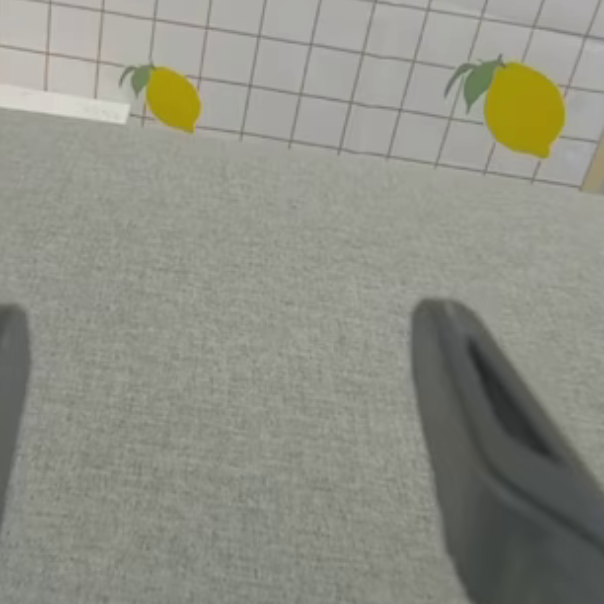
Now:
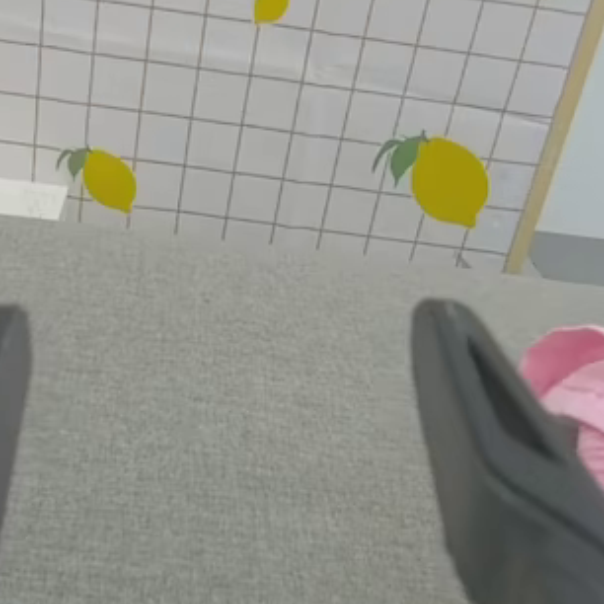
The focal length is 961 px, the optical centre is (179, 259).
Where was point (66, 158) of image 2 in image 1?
[129, 75]
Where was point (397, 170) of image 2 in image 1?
[470, 96]
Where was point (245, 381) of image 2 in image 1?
[336, 287]
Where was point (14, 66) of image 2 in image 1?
out of view
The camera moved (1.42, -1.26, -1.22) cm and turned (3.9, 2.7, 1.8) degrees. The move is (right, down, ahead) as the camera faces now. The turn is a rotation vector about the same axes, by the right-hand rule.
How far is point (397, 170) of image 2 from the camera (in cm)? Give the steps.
In image 1: (470, 96)
Lens distortion: small
Without the rotation = (470, 96) rotated by (-3.9, -2.7, -1.8) degrees = (415, 156)
Shift in x = 415 - 397 = 18 px
Pixels from centre = 415 - 179 = 236 px
Depth = (focal length × move right - pixels from centre × move ahead) / shift = (961 × 1.42 - 236 × (-1.22)) / 18 = (1364.62 - (-287.92)) / 18 = 1652.54 / 18 = 91.8 cm
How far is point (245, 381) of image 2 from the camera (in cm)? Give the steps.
In image 1: (336, 287)
Lens distortion: small
Without the rotation = (336, 287) rotated by (-3.9, -2.7, -1.8) degrees = (292, 348)
Shift in x = 292 - 245 = 47 px
Pixels from centre = 292 - 179 = 113 px
Depth = (focal length × move right - pixels from centre × move ahead) / shift = (961 × 1.42 - 113 × (-1.22)) / 47 = (1364.62 - (-137.86)) / 47 = 1502.48 / 47 = 32.0 cm
